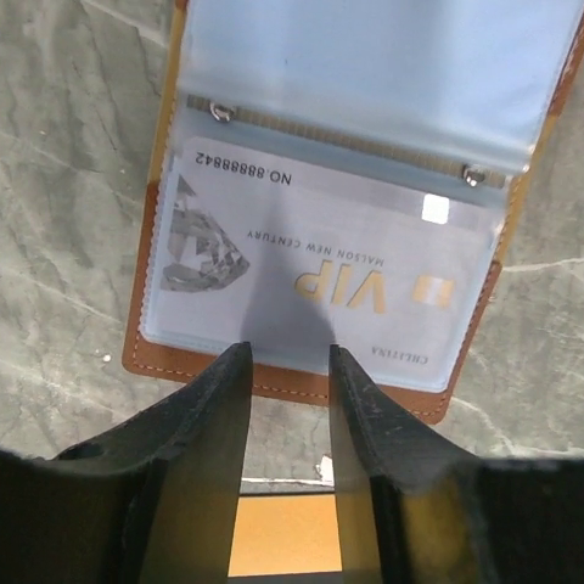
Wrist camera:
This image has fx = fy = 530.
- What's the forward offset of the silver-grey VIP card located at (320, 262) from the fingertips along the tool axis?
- That'd be 2 centimetres.
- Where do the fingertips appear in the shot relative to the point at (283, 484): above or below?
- The fingertips appear above the point at (283, 484) in the shot.
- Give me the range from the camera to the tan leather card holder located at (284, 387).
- The camera is 16 centimetres from the tan leather card holder located at (284, 387).
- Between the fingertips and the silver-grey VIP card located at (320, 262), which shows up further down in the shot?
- In the shot, the fingertips appear further down.
